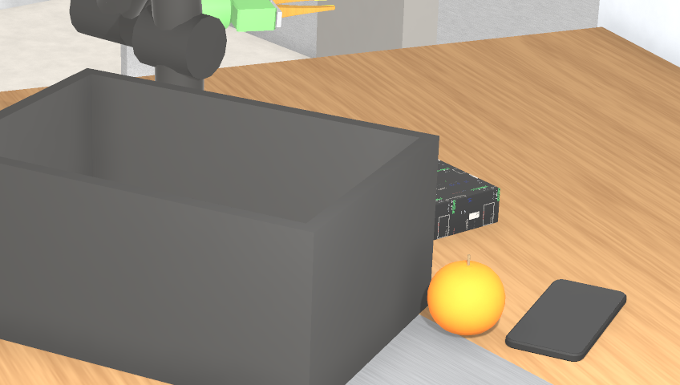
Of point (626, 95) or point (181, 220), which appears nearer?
point (181, 220)

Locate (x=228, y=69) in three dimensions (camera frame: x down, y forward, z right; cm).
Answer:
(-15.9, 241.6, -14.4)

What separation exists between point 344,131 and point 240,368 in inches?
10.99

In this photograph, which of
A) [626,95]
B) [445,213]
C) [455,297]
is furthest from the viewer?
[626,95]

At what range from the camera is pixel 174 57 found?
2.015 m

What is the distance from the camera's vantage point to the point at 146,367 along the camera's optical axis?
1.617 meters

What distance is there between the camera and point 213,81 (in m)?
2.369

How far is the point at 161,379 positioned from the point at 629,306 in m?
0.467

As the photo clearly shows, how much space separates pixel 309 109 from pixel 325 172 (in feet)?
1.720

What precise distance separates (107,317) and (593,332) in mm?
445

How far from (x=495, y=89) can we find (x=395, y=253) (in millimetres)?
745

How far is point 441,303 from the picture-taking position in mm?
1690

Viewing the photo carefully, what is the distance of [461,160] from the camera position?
7.018 feet

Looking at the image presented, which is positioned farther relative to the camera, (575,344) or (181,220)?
(575,344)

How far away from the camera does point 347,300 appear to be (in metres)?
1.589

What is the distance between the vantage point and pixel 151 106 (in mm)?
1827

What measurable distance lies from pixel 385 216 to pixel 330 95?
717mm

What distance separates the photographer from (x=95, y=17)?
2154 millimetres

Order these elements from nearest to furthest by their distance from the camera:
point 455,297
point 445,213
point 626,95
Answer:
point 455,297, point 445,213, point 626,95

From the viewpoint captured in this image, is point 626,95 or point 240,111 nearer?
point 240,111

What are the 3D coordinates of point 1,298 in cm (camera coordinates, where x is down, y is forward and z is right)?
(9.4, 166.3, -30.1)

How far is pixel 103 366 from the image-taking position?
1637 millimetres

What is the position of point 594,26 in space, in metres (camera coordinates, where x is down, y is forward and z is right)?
(-0.401, 4.514, 0.614)
